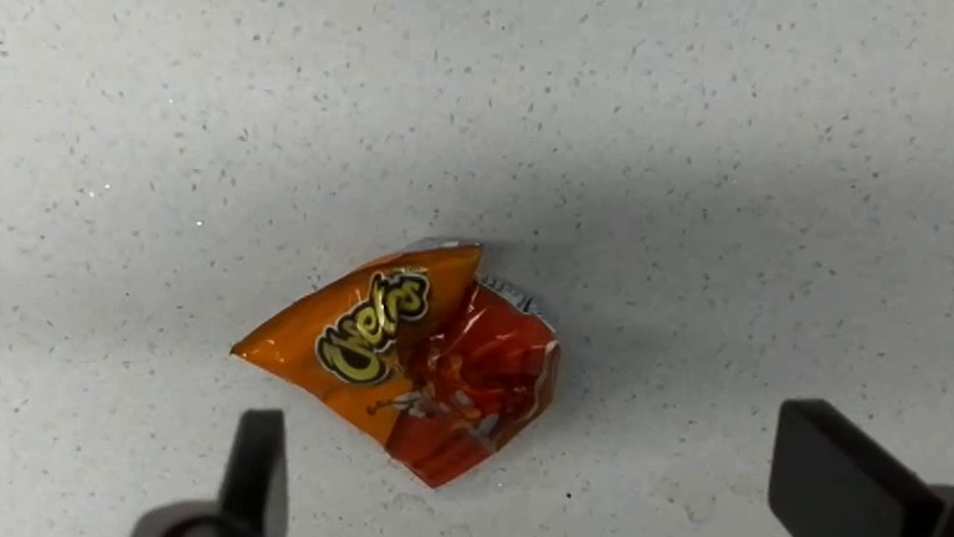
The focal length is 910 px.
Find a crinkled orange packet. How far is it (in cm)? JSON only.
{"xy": [419, 346], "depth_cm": 38.0}
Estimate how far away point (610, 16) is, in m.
0.367
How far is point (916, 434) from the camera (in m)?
0.448
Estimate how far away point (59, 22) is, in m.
0.360
